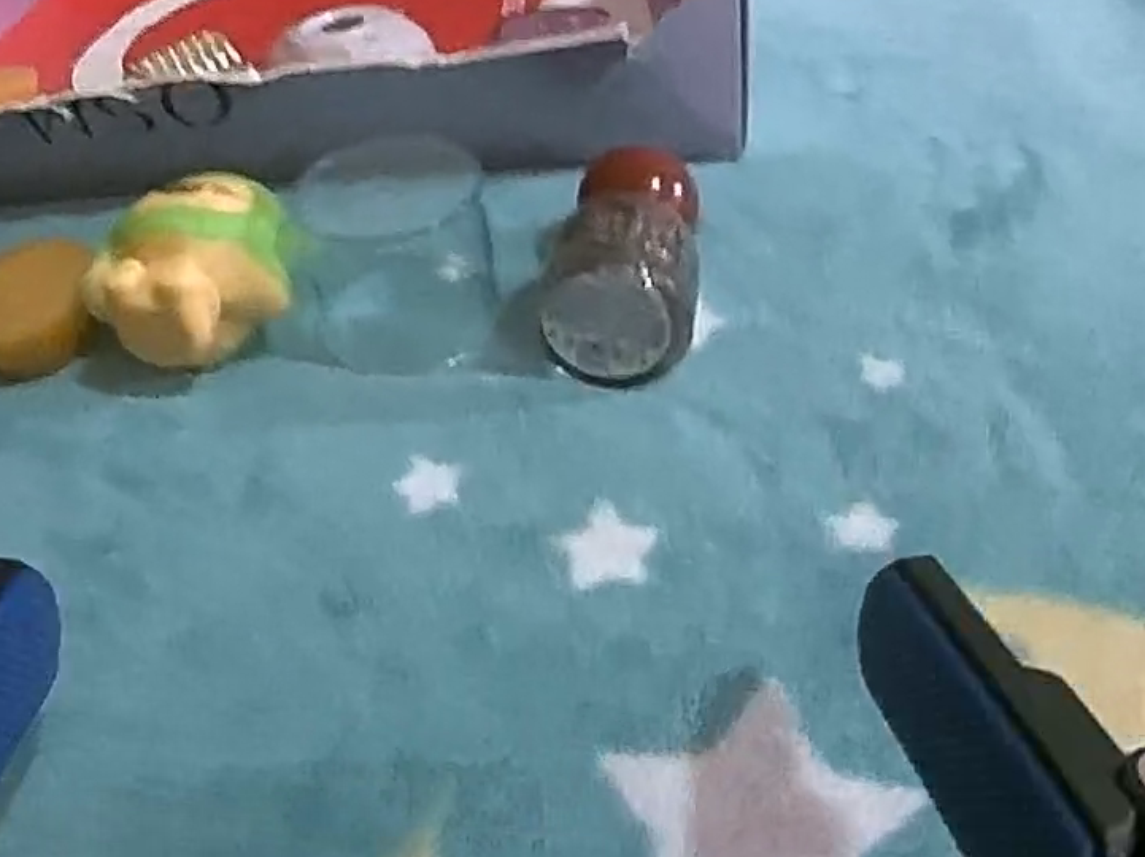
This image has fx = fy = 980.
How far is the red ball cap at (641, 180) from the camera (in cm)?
20.1
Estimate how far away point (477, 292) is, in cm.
19.2
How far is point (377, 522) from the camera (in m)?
0.163
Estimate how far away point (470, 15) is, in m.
0.325
